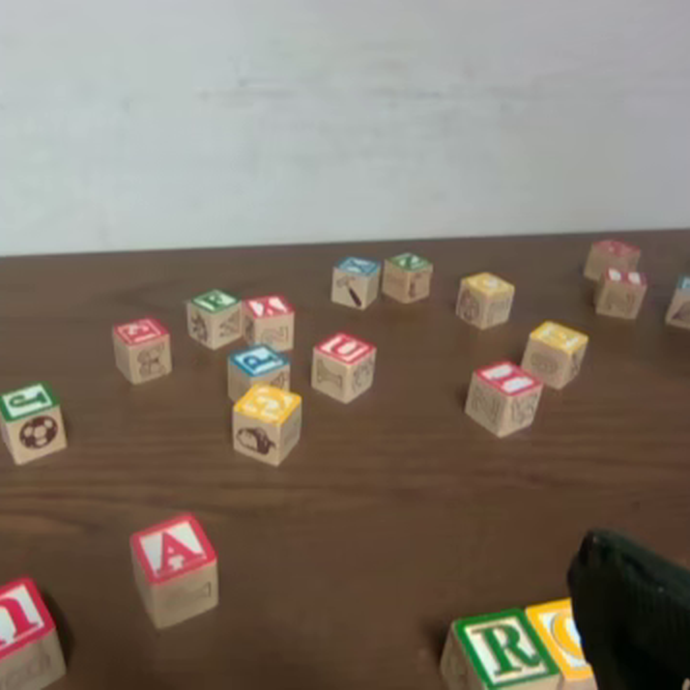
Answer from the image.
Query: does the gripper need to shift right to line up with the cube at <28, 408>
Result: no
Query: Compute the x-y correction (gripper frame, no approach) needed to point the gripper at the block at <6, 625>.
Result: left by 9.4 cm, then down by 12.7 cm
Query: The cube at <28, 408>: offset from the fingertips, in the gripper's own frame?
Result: left by 12.8 cm, then down by 11.4 cm, then forward by 22.7 cm
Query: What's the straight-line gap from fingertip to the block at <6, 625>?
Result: about 18.4 cm
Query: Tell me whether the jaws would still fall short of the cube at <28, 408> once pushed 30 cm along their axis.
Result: no
